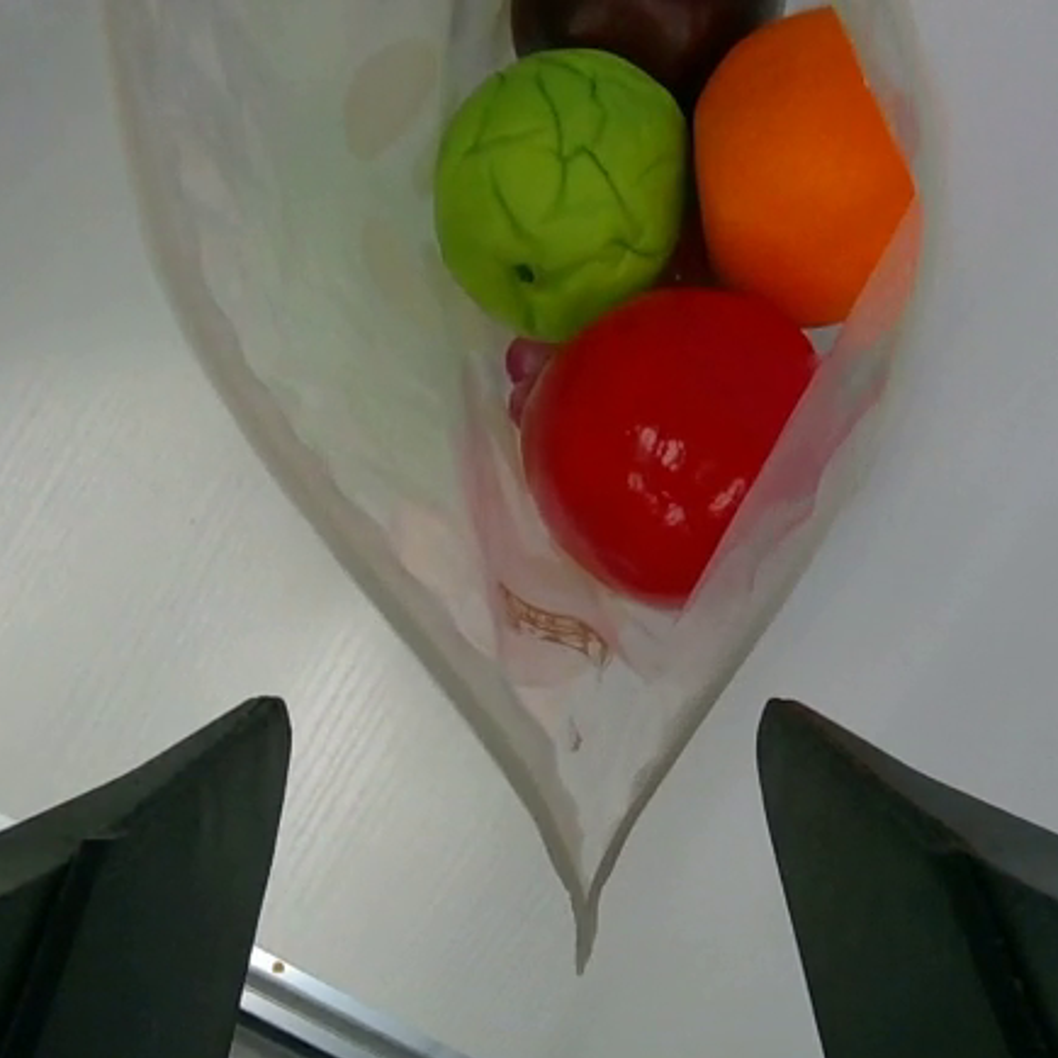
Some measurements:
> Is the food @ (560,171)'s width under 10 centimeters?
yes
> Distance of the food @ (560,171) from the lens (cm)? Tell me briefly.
About 22.5 centimeters.
